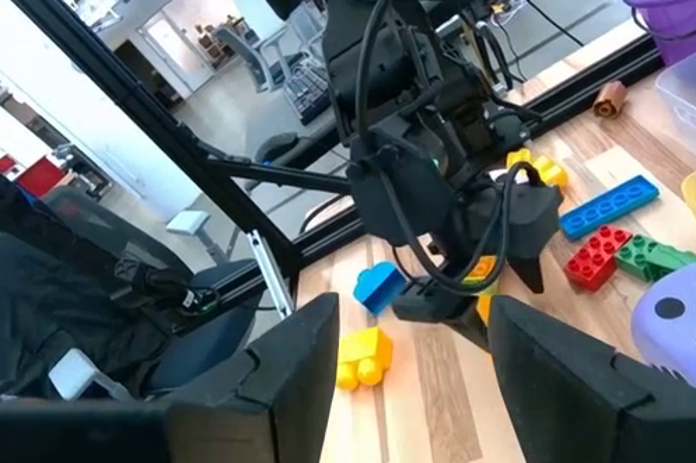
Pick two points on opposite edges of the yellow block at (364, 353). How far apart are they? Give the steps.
Real span ~ 5.9 cm
Opposite edges: (364, 329), (364, 383)
Span in the image = 383 - 329 = 54 px
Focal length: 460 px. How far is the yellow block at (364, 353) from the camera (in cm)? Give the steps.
Depth = focal length * real span / span in the image = 460 * 5.9 / 54 = 50.3 cm
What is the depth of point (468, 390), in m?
0.43
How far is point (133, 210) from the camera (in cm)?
389.8
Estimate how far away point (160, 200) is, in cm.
398.9
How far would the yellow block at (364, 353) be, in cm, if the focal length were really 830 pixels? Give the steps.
Depth = focal length * real span / span in the image = 830 * 5.9 / 54 = 90.7 cm
